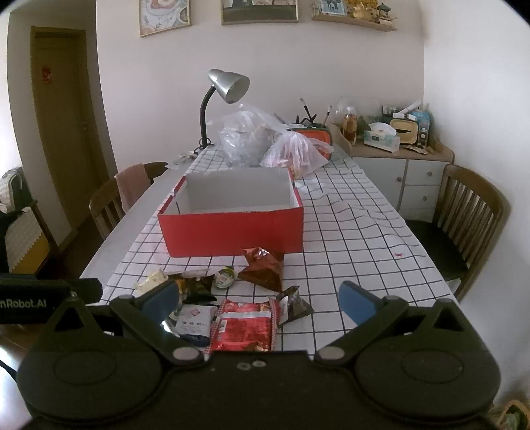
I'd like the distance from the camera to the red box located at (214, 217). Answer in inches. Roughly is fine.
It's 17 inches away.
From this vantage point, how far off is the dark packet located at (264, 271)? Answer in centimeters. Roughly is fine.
Around 40 centimeters.
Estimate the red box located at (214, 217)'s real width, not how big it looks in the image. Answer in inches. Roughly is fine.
Probably around 11 inches.
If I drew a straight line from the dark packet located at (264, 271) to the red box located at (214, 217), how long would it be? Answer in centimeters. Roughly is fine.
Around 13 centimeters.
